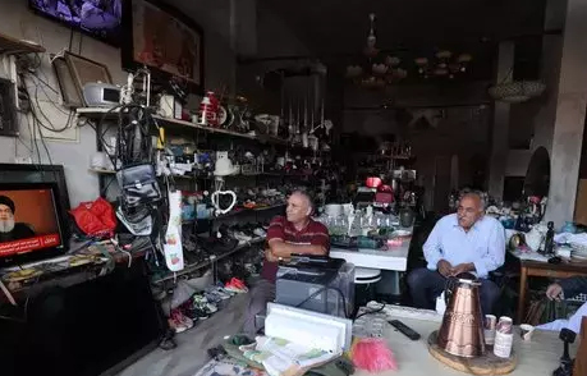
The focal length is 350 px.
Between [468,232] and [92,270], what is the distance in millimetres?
2710

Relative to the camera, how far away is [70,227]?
101 inches

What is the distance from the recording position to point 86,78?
2.72 metres

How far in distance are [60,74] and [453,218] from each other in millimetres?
3074

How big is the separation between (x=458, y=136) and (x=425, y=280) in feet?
28.6

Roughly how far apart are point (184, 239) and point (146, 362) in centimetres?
109

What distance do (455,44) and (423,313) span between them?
723 centimetres

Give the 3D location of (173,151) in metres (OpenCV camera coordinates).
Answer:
(-1.05, -0.31, 3.23)

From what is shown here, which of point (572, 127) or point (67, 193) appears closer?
point (67, 193)

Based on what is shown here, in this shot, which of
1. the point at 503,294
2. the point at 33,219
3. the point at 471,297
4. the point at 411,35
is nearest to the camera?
the point at 471,297

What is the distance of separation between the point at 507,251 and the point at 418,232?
2.27 metres

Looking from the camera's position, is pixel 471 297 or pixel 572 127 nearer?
pixel 471 297

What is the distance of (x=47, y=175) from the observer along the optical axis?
8.14ft

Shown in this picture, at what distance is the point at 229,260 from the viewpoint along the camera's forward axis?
430 cm

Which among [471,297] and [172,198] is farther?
[172,198]

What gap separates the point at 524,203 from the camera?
14.3 ft

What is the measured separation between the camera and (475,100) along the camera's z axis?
32.7 feet

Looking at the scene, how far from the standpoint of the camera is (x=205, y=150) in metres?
3.85

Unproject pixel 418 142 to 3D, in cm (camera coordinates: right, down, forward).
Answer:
(382, -135, 1063)

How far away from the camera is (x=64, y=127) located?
2630 mm

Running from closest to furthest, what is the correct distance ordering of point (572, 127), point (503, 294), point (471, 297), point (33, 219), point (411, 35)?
point (471, 297) → point (33, 219) → point (503, 294) → point (572, 127) → point (411, 35)

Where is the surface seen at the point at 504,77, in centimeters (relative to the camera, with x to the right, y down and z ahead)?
(396, -205, 653)

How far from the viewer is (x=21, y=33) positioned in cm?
239
